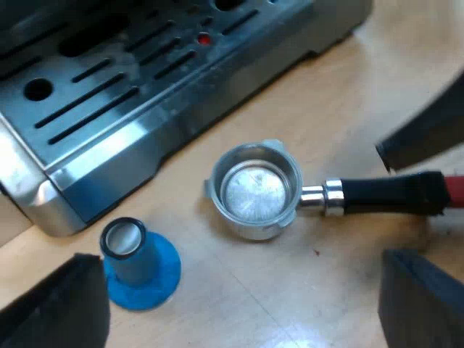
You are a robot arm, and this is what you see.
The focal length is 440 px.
**Question:** Camera-to-handle located at (419, 193) range? [inches]
**Answer:** 11.6 inches

**Question:** Camera-to-slotted steel drip tray range? [inches]
**Answer:** 11.5 inches

**Question:** Judging by the image, how wide do you think the handle located at (419, 193) is? [inches]
**Answer:** 0.9 inches

